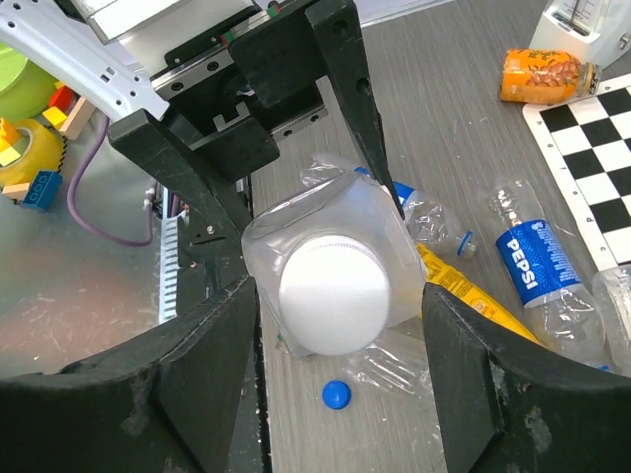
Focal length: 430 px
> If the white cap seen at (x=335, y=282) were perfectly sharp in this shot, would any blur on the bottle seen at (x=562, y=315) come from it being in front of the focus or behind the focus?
Behind the focus.
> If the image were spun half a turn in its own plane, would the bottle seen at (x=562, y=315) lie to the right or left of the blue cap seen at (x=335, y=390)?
Left.
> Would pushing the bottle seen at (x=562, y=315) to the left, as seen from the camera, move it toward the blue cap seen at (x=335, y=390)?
Yes.
